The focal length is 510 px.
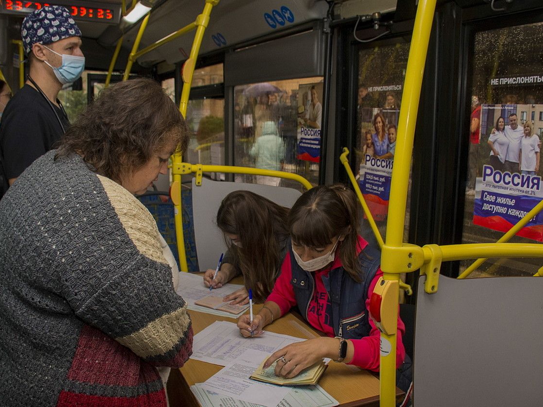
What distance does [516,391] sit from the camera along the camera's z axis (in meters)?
1.35

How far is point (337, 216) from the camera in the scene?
1.80 metres

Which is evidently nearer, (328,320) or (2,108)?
(328,320)

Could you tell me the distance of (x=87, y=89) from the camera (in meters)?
7.03

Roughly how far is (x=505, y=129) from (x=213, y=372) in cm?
175

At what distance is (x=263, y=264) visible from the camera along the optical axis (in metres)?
2.35

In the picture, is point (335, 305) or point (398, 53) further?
point (398, 53)

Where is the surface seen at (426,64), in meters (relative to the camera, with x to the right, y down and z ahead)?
(0.83, -0.74, 2.70)

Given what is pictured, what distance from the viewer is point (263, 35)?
4.01m

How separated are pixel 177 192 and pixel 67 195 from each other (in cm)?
176

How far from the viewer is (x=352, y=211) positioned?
6.11 feet

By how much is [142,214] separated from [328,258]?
88 centimetres

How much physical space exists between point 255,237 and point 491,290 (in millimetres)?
1251

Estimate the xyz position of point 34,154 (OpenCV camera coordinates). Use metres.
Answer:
(-0.94, -0.19, 2.03)

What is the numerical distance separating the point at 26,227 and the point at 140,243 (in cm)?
22

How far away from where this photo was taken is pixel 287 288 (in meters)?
2.12

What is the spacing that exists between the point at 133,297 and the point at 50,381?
0.88 ft

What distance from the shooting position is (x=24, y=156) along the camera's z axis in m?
2.02

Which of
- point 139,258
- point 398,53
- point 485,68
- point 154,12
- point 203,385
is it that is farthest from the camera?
point 154,12

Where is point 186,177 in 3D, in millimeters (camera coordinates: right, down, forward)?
(-1121, -342, 6716)

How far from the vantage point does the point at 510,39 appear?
2.33 metres

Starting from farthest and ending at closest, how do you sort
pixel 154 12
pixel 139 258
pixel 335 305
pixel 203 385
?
pixel 154 12 > pixel 335 305 > pixel 203 385 > pixel 139 258

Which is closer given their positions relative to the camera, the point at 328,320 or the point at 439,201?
the point at 328,320
